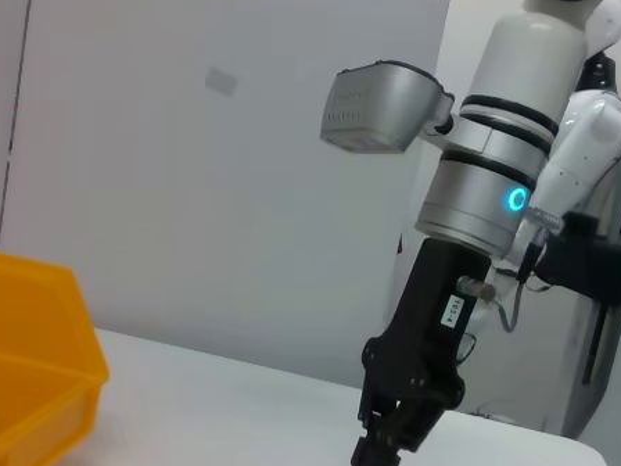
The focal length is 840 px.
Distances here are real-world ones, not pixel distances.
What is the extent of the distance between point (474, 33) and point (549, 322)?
0.853 metres

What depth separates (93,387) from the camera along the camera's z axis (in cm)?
49.6

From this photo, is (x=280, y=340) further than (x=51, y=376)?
Yes

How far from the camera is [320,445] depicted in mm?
631

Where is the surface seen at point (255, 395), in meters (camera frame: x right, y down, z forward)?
(-0.047, 0.139, 0.715)

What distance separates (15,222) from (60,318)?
0.384m

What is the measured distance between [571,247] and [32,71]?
143.9 cm

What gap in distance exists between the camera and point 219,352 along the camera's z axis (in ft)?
2.781

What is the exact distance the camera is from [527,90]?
0.516 metres

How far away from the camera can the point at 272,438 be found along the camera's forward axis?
0.624 meters

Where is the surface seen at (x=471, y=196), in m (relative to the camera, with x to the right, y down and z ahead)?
(0.096, -0.022, 0.505)

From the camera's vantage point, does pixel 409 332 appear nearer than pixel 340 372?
Yes

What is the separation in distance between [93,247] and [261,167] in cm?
18.9

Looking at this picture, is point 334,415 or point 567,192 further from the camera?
point 567,192

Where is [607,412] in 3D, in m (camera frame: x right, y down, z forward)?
(0.685, 0.416, 1.976)

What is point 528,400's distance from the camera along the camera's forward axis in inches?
97.56

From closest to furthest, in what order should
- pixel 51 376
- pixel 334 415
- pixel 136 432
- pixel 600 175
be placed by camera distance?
pixel 51 376, pixel 136 432, pixel 334 415, pixel 600 175

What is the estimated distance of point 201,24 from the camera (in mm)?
820

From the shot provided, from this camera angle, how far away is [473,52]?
2446 mm

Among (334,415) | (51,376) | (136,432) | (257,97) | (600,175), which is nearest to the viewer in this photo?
(51,376)

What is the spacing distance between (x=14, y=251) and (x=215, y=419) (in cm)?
33.7

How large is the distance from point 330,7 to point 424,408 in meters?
0.440

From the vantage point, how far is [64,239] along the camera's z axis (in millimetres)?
850
